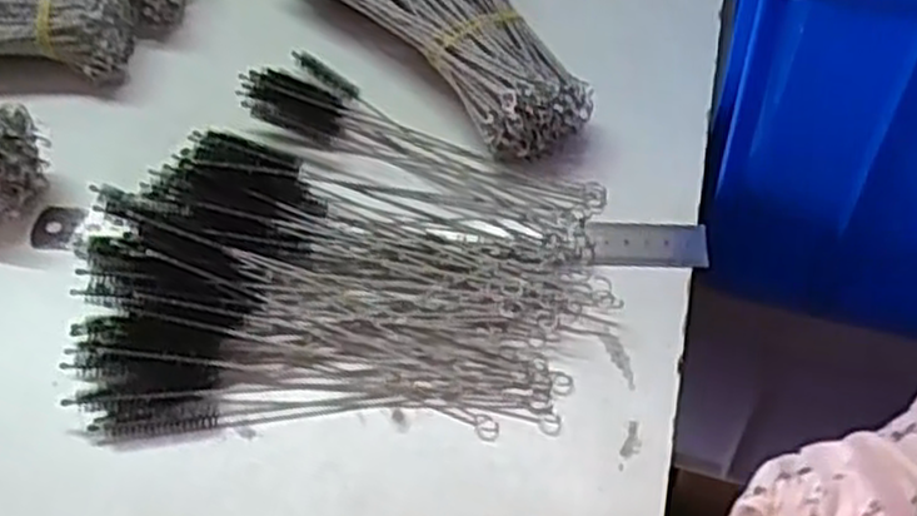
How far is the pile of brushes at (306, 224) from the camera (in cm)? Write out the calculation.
Edge pixels: (63, 367), (629, 367)
Physical size: about 27.2 cm
Size in pixels = 629 - 63 = 566 px
Focal length: about 1000 px
Distance from the camera = focal length * physical size / size in pixels = 1000 * 27.2 / 566 = 48.1 cm
